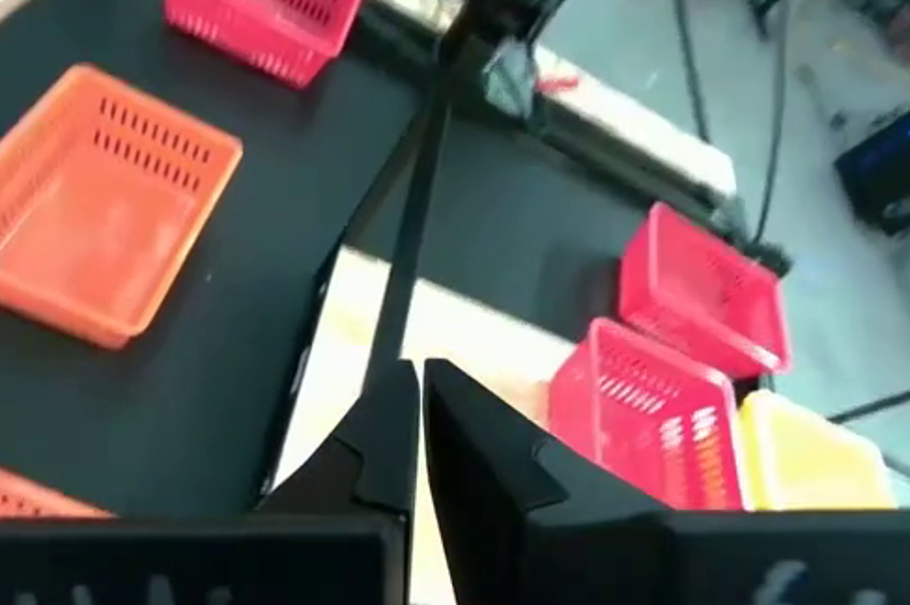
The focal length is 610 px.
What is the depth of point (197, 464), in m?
0.34
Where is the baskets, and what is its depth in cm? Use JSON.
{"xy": [79, 200], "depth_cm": 39.4}
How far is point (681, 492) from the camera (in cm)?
39.3
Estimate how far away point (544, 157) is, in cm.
64.7
